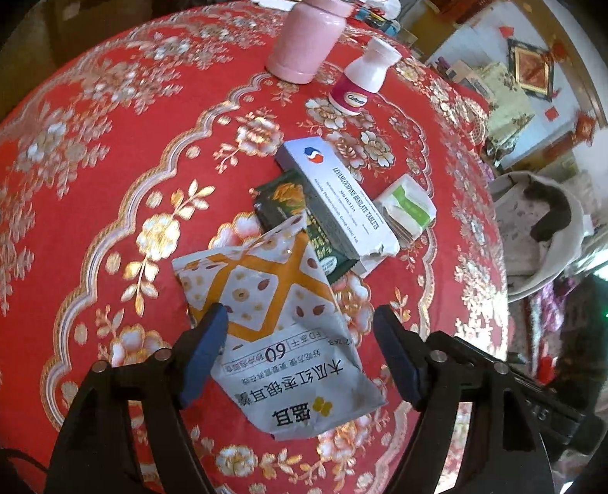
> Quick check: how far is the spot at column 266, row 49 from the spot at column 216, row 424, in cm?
45 cm
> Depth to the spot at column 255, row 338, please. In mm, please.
120 mm
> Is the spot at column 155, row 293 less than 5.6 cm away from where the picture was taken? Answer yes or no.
no
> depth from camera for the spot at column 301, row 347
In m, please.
0.12 m
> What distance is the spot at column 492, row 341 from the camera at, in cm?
26 cm
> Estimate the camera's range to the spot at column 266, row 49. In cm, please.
28 cm
